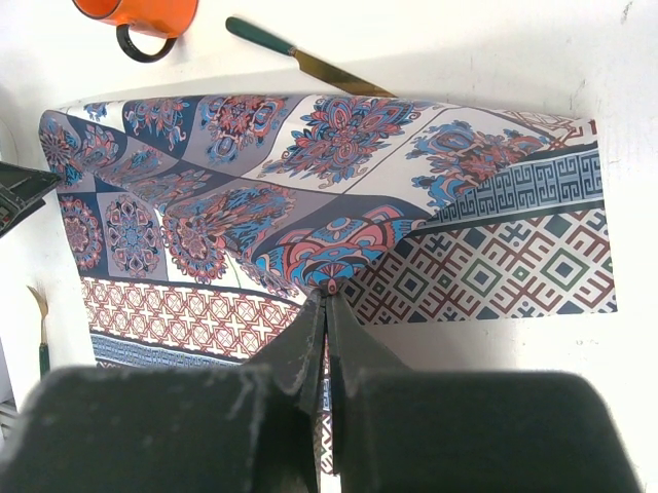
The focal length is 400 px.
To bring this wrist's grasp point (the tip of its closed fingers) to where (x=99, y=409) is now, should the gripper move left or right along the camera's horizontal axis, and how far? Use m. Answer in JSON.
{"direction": "left", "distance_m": 0.017}

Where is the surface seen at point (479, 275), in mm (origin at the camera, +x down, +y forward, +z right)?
(22, 336, 126)

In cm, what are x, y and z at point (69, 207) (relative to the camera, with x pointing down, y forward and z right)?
(-5.7, 54.9, -36.2)

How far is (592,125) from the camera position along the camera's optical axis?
28.0 cm

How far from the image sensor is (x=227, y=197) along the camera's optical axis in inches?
11.98

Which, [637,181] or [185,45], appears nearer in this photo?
[637,181]

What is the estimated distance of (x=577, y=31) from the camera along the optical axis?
275mm

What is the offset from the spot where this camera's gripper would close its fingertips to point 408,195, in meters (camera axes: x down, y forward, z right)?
(-0.049, 0.085, 0.047)

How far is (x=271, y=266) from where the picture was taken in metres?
0.199

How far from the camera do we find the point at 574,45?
277mm

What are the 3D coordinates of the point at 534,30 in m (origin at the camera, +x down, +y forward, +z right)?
(-0.158, 0.285, 0.147)

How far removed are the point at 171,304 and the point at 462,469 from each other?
508 millimetres

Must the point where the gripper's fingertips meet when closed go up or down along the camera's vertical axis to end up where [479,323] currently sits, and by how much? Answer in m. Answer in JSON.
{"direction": "down", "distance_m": 0.046}

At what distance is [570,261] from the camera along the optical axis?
0.305 meters

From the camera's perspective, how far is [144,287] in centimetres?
50.6

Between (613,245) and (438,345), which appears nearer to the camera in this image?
(613,245)

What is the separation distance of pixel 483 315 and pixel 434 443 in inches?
13.28

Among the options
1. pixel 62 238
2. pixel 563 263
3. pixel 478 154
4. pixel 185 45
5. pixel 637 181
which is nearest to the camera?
pixel 478 154

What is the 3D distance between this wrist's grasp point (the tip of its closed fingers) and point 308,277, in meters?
0.030

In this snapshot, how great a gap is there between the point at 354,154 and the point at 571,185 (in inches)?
6.41

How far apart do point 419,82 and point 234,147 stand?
0.168 meters

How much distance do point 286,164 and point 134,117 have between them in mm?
215

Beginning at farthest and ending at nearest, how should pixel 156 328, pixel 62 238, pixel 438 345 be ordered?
pixel 62 238, pixel 156 328, pixel 438 345

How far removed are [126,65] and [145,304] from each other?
29.1cm

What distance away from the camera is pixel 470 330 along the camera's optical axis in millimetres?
349

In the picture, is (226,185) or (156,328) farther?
(156,328)

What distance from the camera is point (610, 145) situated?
0.916ft
